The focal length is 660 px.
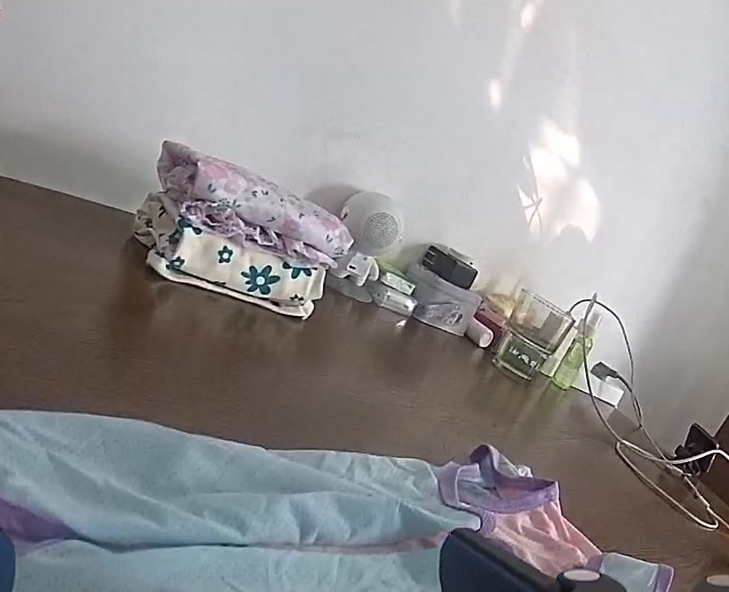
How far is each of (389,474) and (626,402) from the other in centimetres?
89.1

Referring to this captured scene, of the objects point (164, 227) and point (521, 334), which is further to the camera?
point (521, 334)

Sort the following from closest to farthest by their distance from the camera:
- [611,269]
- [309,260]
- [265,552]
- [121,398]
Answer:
[265,552]
[121,398]
[309,260]
[611,269]

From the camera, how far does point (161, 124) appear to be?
0.709m

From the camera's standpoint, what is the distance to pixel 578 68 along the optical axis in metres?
0.959

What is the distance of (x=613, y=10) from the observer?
0.947m

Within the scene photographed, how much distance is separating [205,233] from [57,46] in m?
0.292

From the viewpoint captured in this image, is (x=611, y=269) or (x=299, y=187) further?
(x=611, y=269)

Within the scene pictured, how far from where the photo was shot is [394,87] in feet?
2.724

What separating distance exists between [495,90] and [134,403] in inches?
29.42

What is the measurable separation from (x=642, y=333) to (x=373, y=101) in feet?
2.638

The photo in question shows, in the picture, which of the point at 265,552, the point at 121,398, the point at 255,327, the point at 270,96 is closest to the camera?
the point at 265,552

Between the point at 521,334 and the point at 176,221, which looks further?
the point at 521,334

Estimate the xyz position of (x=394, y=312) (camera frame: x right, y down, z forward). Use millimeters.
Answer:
(39, 21, 856)

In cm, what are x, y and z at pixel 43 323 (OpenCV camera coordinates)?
(-18.9, 1.3, 35.7)

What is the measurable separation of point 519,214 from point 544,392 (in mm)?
289

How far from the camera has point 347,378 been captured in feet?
1.724

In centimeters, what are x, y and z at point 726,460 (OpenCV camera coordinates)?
(59.2, 23.3, 91.1)

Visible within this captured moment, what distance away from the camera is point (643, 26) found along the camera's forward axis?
0.988 m

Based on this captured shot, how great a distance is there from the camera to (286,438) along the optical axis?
375mm

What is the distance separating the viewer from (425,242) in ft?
3.123

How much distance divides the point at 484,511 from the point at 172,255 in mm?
327

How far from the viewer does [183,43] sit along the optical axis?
684mm
